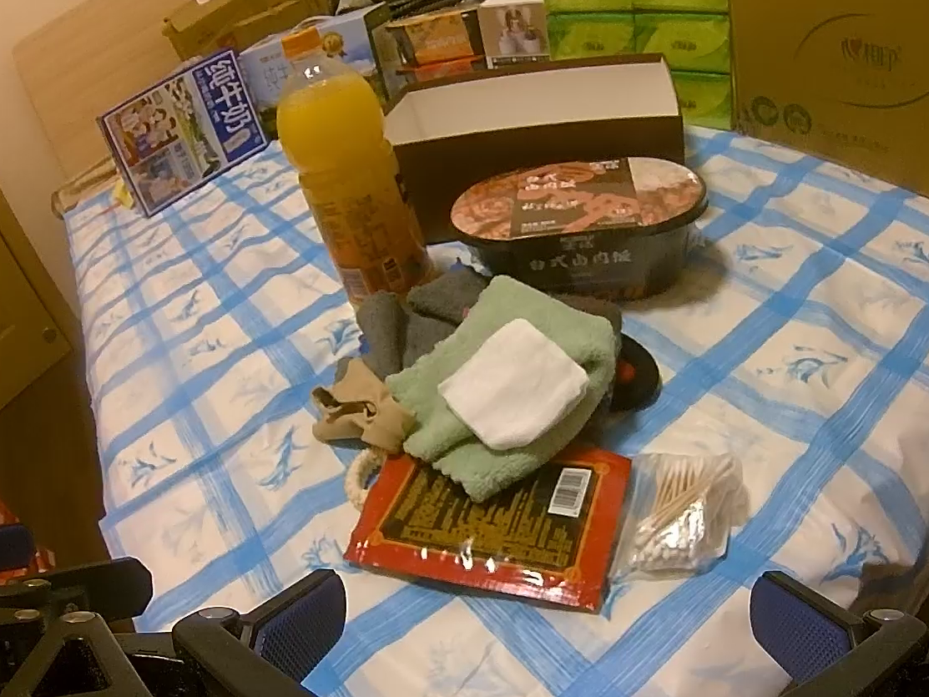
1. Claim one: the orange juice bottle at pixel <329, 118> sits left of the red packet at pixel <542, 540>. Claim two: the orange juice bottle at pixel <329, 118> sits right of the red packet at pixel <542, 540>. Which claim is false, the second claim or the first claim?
the second claim
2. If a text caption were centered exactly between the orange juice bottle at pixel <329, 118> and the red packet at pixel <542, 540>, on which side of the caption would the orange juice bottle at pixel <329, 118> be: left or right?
left
